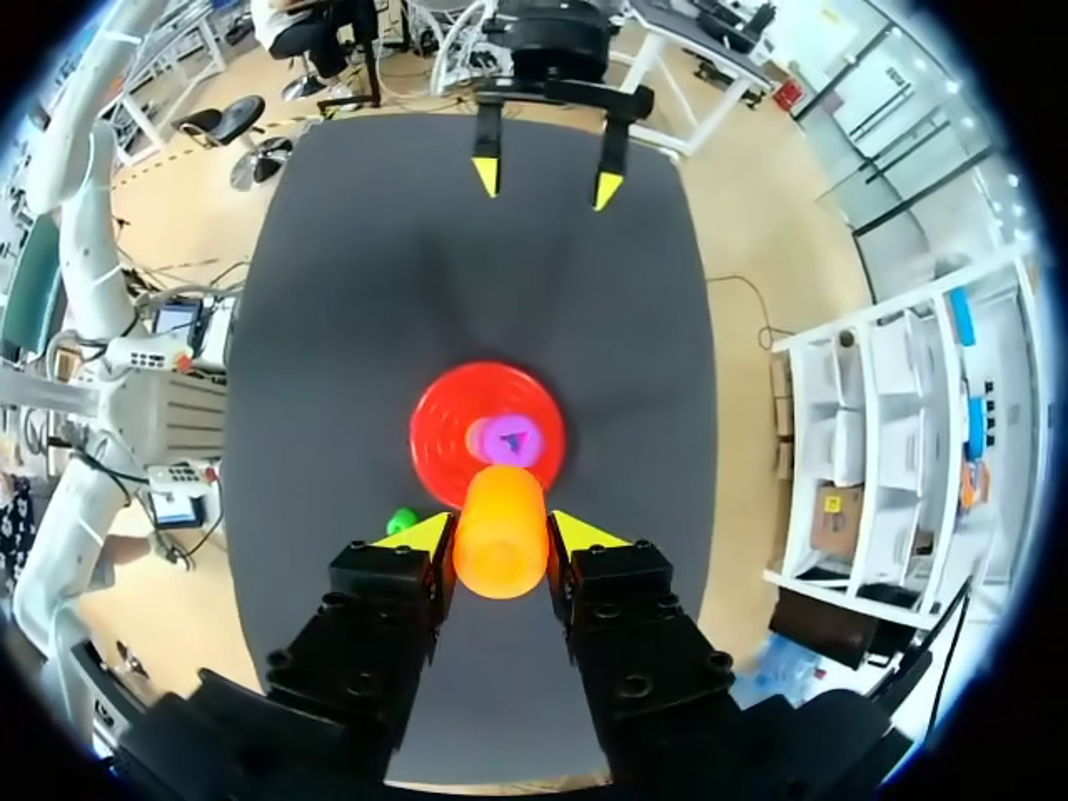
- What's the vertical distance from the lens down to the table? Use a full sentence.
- The camera is 401 millimetres above the table.
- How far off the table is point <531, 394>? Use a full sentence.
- Point <531, 394> is 21 millimetres above the table.
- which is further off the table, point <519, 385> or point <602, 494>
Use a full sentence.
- The one that's higher is point <519, 385>.
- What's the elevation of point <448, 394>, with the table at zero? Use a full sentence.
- Relative to the table, the height of point <448, 394> is 21 millimetres.
